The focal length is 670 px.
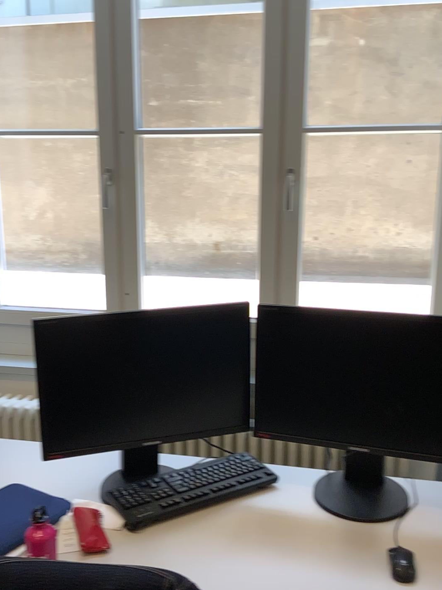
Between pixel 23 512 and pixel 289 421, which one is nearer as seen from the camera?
pixel 23 512

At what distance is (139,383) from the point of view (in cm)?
169

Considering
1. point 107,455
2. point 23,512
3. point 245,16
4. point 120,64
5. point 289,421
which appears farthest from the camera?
point 245,16

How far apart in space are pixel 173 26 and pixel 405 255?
6.78 ft

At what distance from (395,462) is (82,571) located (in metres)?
1.16

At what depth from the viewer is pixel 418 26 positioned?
401 cm

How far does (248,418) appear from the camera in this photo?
1779 millimetres

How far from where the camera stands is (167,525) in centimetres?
163

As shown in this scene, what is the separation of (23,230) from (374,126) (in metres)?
3.18

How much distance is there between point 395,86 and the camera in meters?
4.09

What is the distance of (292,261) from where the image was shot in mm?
2535

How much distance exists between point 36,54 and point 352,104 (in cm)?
212

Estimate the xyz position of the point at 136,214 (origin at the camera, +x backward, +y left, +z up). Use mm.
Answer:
(-2571, 328, 311)

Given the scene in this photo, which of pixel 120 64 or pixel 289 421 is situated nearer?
pixel 289 421

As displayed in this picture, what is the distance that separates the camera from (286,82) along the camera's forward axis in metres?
2.36

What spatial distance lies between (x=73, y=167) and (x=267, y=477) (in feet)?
11.7

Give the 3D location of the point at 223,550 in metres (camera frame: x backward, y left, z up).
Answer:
(-1.52, -0.01, -0.59)

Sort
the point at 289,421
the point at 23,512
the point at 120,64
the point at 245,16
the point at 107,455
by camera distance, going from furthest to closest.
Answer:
1. the point at 245,16
2. the point at 120,64
3. the point at 107,455
4. the point at 289,421
5. the point at 23,512

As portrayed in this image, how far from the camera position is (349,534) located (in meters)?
1.61

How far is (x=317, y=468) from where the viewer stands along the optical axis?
228 cm

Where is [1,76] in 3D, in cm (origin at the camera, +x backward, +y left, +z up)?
(-317, 105, 104)

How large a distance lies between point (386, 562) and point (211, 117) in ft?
10.9

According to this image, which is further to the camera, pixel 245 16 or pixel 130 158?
pixel 245 16
